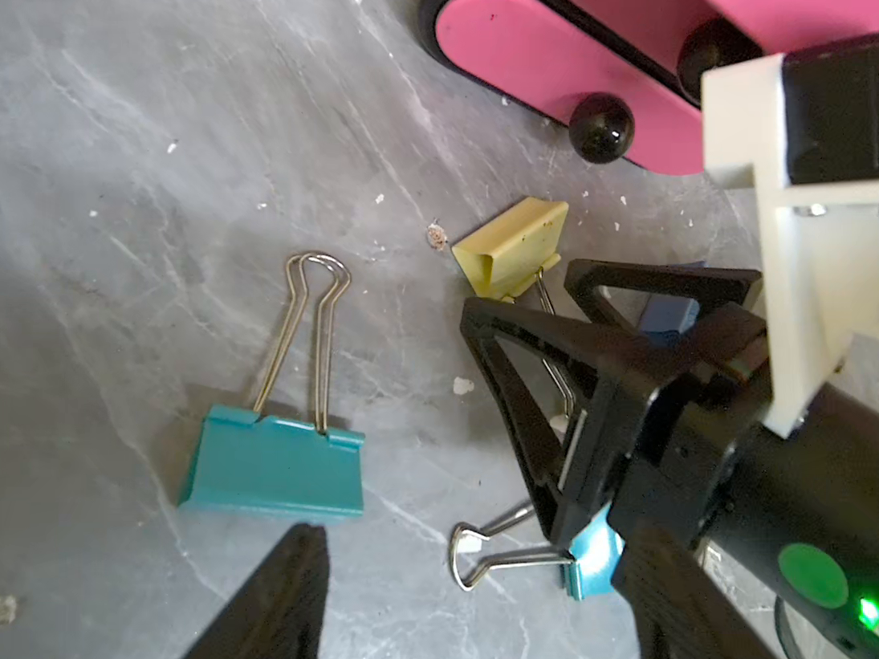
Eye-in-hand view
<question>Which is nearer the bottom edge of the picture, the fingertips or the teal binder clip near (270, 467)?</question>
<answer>The fingertips are closer to the bottom edge than the teal binder clip near (270, 467).</answer>
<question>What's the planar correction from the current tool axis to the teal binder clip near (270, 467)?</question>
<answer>Go 5.9 cm to the left and 3.9 cm down.</answer>
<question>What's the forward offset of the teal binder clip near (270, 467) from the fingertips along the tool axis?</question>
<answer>5.4 cm from the fingertips.</answer>
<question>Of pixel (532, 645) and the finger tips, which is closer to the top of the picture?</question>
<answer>The finger tips are closer to the top edge than pixel (532, 645).</answer>
